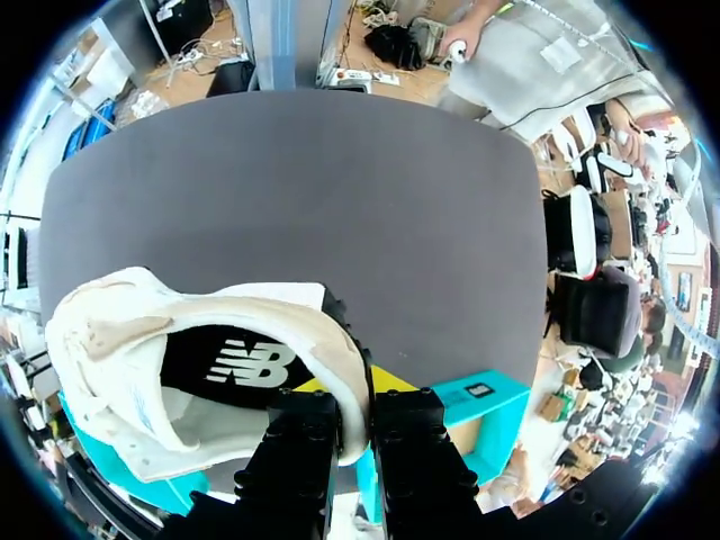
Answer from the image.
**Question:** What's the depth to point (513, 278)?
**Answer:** ~20.1 inches

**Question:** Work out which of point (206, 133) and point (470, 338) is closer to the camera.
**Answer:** point (206, 133)

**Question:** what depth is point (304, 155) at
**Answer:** ~15.4 inches

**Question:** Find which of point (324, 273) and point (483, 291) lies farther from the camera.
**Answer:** point (483, 291)

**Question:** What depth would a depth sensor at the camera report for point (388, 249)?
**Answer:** ~17.0 inches

